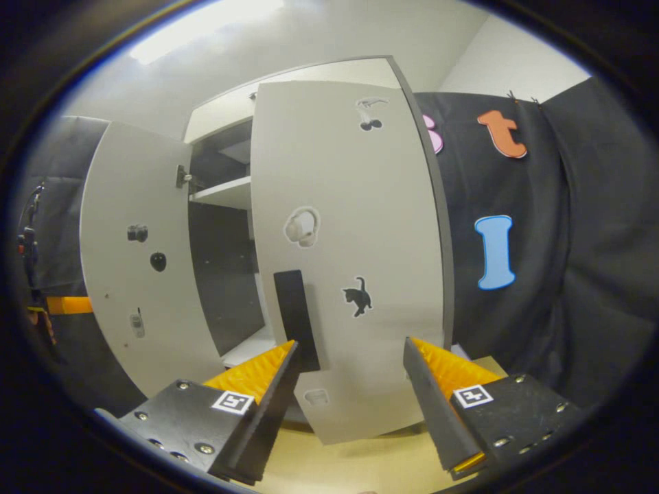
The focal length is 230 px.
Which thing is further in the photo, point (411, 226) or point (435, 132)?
point (435, 132)

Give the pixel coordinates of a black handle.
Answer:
[296, 319]

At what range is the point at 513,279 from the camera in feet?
2.168

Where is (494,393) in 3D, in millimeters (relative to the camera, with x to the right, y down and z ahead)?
(67, 69, 51)

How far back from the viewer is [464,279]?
770 mm

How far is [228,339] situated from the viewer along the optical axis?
45.0cm

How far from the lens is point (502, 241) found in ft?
2.227

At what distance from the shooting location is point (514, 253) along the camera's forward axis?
654mm

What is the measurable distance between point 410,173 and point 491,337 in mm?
944

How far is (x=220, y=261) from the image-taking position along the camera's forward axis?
0.488 m

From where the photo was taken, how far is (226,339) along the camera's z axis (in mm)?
445

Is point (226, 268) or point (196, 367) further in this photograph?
point (226, 268)

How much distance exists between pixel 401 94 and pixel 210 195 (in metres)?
0.446

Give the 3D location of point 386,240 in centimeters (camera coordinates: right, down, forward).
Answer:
(7.9, -1.1, 30.1)

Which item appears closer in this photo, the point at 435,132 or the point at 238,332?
the point at 238,332

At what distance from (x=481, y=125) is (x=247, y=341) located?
4.220 feet

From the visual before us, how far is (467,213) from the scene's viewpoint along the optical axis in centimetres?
74.5

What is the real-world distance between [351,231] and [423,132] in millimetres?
231
